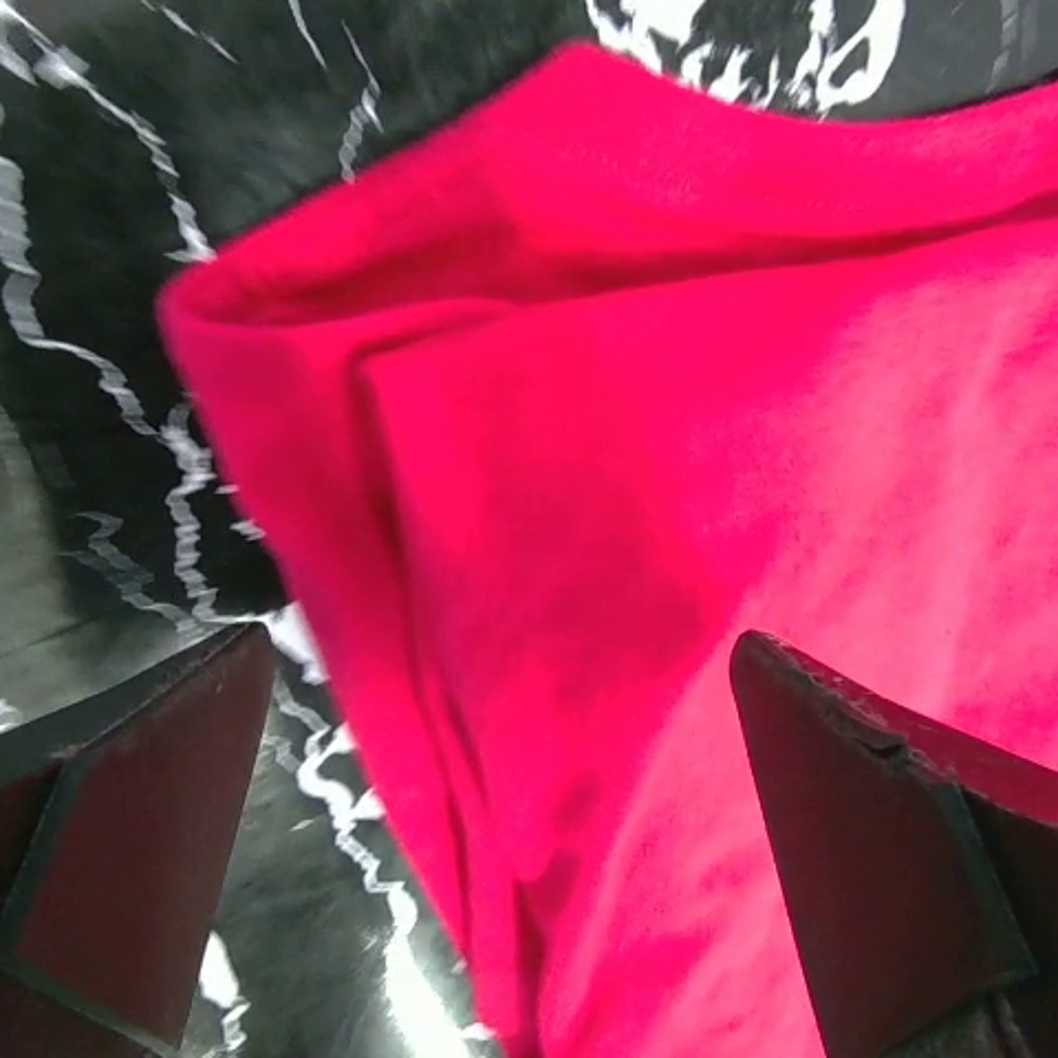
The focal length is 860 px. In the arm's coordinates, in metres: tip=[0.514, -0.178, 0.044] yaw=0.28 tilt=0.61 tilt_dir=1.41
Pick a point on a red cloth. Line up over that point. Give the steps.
Red cloth: pixel (644, 373)
Going straight down, the gripper lands at: (476, 610)
Error right in the picture ≈ 0.031 m
Error up in the picture ≈ 0.044 m
Picture right, in the arm's axes = (cos(yaw), sin(yaw)) = (cos(0.28), sin(0.28)) = (0.961, 0.276)
Picture up, in the arm's axes = (-sin(yaw), cos(yaw)) = (-0.276, 0.961)
Move = error right × picture right + error up × picture up = 0.031 × (0.961, 0.276) + 0.044 × (-0.276, 0.961) = (0.018, 0.051) m
Goal = tip + move = (0.514, -0.178) + (0.018, 0.051) = (0.532, -0.127) m
Length of the move = √(0.018² + 0.051²) = 0.054 m
Lined up before moving (within 0.02 m)? 0.054 ≥ 0.02, so no
